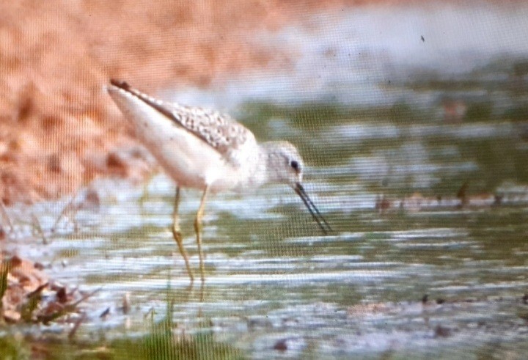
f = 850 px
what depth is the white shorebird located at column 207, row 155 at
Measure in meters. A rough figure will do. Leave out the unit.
0.61
